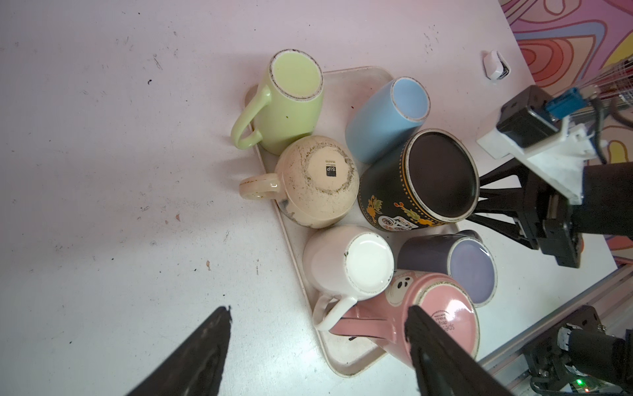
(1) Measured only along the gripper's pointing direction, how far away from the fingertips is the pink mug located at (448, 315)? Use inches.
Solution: The axial distance from the jaws to the pink mug located at (448, 315) is 2.9 inches.
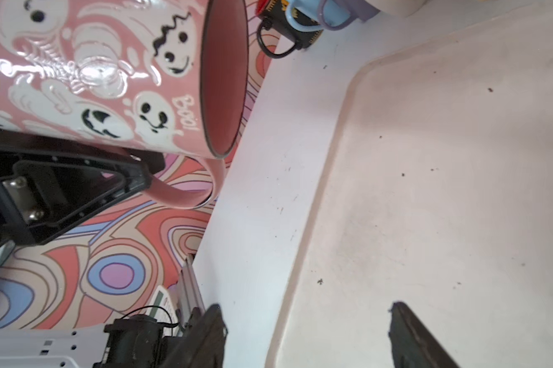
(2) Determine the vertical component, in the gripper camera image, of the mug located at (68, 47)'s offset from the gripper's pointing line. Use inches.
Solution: Relative to where the jaws point in the wrist view, the mug located at (68, 47) is 2.9 inches up.
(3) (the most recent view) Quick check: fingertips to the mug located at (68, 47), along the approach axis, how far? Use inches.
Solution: The remaining forward travel before the fingers are even with the mug located at (68, 47) is 2.2 inches.
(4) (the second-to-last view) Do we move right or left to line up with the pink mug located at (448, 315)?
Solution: The pink mug located at (448, 315) is positioned to the gripper's right.
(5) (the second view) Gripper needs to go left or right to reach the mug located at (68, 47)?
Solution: Relative to my fingers, the mug located at (68, 47) is on my left.
